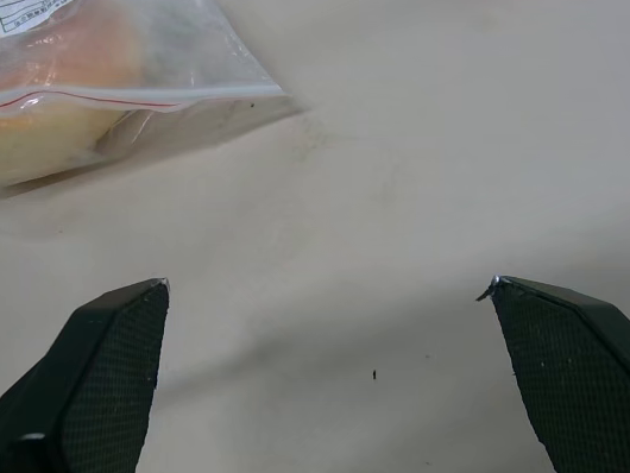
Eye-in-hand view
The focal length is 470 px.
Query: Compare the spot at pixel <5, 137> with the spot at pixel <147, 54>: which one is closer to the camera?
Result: The spot at pixel <5, 137>.
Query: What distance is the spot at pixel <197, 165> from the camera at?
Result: 175 mm.
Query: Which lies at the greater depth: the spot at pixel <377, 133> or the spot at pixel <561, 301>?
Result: The spot at pixel <377, 133>.
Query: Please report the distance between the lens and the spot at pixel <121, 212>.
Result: 168 mm.
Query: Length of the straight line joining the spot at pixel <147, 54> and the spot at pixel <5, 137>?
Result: 64 mm.
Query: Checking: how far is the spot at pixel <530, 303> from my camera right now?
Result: 89 mm.
